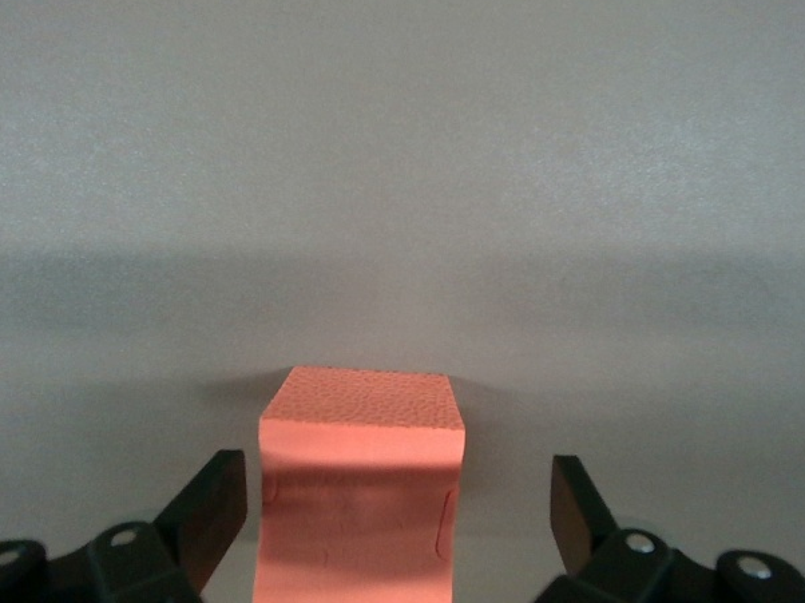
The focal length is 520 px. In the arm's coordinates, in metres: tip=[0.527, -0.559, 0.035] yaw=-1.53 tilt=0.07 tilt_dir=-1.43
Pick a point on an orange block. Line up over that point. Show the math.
Orange block: at (361, 476)
Where the gripper would land: (399, 483)
Error right in the image ≈ -0.011 m
Error up in the image ≈ 0.012 m
Image right, in the arm's axes = (cos(yaw), sin(yaw)) = (cos(-1.53), sin(-1.53)) = (0.041, -0.999)
Image up, in the arm's axes = (-sin(yaw), cos(yaw)) = (0.999, 0.041)
Move = error right * image right + error up * image up = -0.011 * (0.041, -0.999) + 0.012 * (0.999, 0.041) = (0.012, 0.011) m
New position = tip + move = (0.527, -0.559) + (0.012, 0.011) = (0.539, -0.548) m
Length of the move = sqrt(0.012^2 + 0.011^2) = 0.016 m
Lined up before the move (within 0.02 m)? 0.016 < 0.02, so yes
